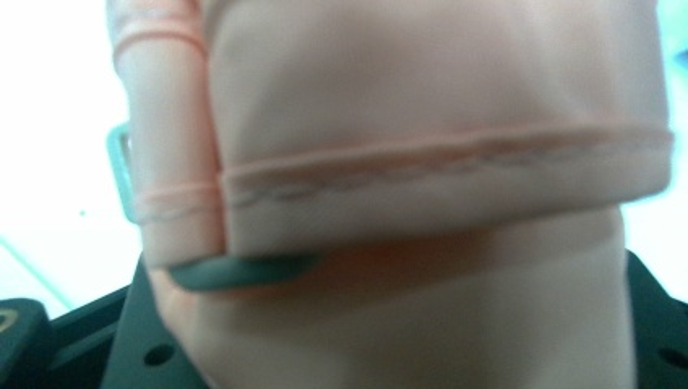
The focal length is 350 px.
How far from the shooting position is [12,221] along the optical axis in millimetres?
157

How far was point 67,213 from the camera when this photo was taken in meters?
0.160

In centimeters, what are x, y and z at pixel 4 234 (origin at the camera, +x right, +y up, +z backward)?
(-15.1, -1.7, -15.5)

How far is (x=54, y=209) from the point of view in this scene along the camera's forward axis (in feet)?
0.525

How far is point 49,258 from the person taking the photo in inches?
6.06

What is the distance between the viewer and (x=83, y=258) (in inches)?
6.04

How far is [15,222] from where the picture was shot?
0.157 meters

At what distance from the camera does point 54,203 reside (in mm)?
161

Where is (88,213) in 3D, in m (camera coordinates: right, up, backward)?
(-0.118, -0.008, -0.161)

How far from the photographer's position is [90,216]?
0.160m

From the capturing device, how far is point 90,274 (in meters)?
0.151
